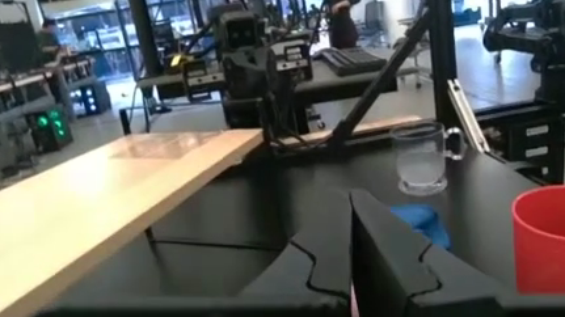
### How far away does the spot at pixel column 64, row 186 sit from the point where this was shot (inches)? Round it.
16in

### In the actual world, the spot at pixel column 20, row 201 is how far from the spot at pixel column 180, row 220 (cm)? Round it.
27cm

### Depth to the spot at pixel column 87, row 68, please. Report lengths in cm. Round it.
516cm

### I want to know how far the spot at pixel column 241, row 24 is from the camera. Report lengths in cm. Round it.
60cm

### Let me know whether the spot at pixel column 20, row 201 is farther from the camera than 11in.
yes

